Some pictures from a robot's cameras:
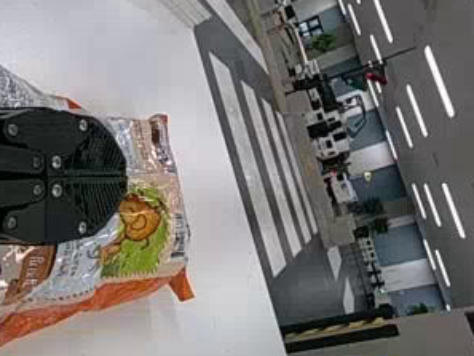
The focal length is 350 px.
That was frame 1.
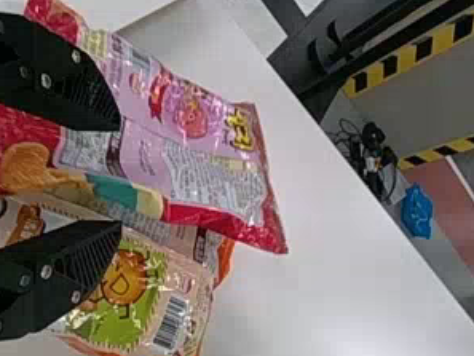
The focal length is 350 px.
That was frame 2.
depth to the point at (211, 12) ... 0.47 m.
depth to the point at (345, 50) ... 2.05 m.
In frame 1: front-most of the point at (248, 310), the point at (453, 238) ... The point at (248, 310).
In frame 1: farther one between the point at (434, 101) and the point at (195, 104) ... The point at (434, 101).
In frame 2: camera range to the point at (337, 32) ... 2.35 m.
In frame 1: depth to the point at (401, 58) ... 7.84 m.
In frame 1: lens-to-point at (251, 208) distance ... 3.13 m.
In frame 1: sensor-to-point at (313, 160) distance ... 7.64 m.
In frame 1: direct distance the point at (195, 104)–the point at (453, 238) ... 9.61 m.
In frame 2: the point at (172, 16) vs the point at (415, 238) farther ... The point at (415, 238).
